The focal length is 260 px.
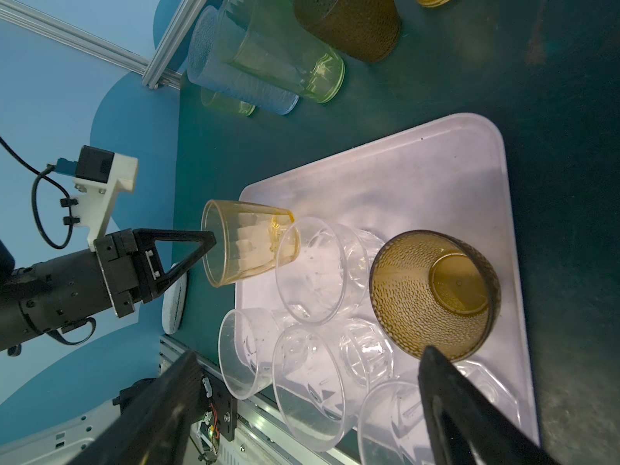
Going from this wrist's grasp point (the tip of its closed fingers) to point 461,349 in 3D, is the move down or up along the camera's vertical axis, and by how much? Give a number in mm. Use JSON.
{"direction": "down", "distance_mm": 20}

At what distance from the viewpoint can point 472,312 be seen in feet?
0.696

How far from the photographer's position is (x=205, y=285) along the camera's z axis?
563 millimetres

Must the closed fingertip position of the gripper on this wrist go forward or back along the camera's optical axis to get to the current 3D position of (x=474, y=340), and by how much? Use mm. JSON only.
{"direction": "forward", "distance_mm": 59}

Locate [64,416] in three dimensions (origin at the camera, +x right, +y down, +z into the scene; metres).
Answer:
(-0.553, 0.386, 0.604)

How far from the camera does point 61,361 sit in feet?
1.966

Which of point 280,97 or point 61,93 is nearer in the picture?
point 280,97

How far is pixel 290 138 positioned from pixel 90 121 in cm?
60.7

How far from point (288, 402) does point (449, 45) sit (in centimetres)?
33.5

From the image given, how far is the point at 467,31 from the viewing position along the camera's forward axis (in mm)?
223

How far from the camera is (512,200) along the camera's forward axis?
0.658 feet

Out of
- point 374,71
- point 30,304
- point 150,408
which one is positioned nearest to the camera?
point 150,408

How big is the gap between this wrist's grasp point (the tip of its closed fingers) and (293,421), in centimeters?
17.0

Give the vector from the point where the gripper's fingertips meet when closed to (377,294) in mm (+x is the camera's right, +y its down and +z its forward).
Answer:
(51, -3, 94)

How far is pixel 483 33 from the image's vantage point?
8.46 inches

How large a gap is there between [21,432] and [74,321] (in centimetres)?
60.6

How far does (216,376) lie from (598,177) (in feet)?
1.828

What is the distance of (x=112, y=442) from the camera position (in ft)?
0.197

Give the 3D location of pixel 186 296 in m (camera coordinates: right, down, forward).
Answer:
(-0.296, 0.141, 0.631)

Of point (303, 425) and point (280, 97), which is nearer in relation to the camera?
point (303, 425)

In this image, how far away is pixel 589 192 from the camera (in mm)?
172

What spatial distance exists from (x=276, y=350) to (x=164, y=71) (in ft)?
2.747

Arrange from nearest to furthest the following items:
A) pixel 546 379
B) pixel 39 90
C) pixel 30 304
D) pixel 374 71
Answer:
1. pixel 546 379
2. pixel 30 304
3. pixel 374 71
4. pixel 39 90

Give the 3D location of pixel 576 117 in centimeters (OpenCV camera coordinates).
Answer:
(17.9, -7.2, 17.6)

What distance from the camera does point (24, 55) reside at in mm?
558

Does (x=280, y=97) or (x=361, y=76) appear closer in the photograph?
(x=361, y=76)

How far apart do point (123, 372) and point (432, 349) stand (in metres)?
0.836
